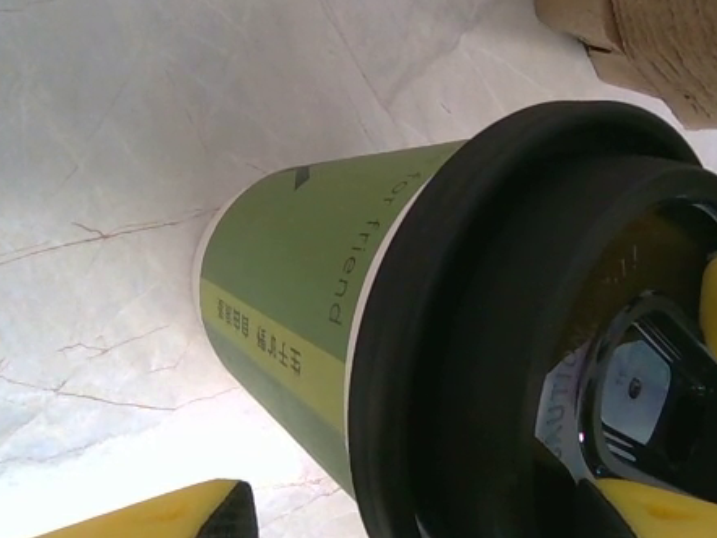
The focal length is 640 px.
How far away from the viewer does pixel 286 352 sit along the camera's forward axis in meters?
0.11

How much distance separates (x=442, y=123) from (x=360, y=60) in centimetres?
3.8

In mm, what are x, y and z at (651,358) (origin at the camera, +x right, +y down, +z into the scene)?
(48, 15, 100)

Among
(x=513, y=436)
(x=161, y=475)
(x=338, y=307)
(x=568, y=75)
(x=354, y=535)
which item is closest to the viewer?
(x=513, y=436)

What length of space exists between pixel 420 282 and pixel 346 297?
19 mm

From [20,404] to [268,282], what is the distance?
78mm

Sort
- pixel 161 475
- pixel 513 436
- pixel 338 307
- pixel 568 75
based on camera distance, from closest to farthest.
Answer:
pixel 513 436 → pixel 338 307 → pixel 161 475 → pixel 568 75

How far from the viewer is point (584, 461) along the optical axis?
8.8cm

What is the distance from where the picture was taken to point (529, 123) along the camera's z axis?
8.9 cm

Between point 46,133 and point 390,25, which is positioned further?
point 390,25

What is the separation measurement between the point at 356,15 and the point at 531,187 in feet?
0.41

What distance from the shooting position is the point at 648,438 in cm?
10.3

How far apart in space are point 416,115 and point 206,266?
88mm

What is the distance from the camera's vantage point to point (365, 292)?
9.2cm

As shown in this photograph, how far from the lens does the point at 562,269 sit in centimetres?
7.6

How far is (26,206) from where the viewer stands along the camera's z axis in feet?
0.50

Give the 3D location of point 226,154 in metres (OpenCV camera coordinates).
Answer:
(-0.036, -0.031, 0.176)

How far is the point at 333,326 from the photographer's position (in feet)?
0.32

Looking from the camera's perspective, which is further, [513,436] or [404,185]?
[404,185]

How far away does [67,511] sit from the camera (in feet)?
0.55

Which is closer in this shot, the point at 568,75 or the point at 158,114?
the point at 158,114

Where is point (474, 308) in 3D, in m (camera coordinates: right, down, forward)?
(0.015, 0.005, 0.081)
